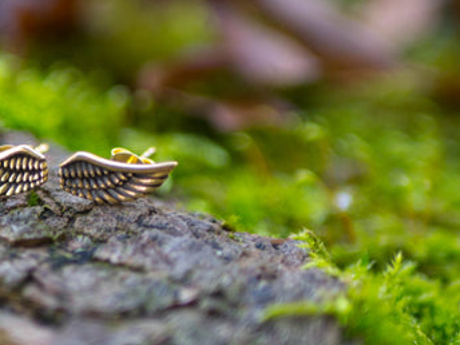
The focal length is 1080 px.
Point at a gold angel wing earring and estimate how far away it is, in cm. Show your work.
Pixel: (112, 175)
Edge pixels: (59, 177), (174, 169)
Span in the image = √((174 − 59)² + (177 − 169)²) = 115 px
True span ≈ 1.1 cm
Distance = focal length × true span ÷ span in the image = 1080 × 1.1 ÷ 115 = 10.3 cm
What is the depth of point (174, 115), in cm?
15.0
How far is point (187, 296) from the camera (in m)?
0.091
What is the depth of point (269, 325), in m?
0.088
